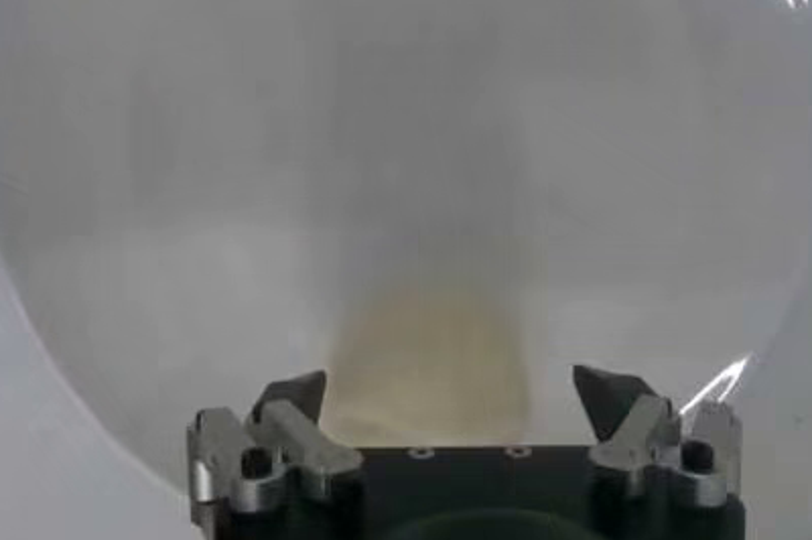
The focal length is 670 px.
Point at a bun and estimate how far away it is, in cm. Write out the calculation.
Pixel: (429, 354)
Opposite edges: (327, 365), (526, 365)
Size in pixels = 526 - 327 = 199 px
True size ≈ 8.2 cm
Distance = focal length · true size / size in pixels = 670 · 8.2 / 199 = 27.6 cm
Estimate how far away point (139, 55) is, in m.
0.23
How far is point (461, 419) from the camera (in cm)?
27.6
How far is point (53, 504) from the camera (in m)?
0.25
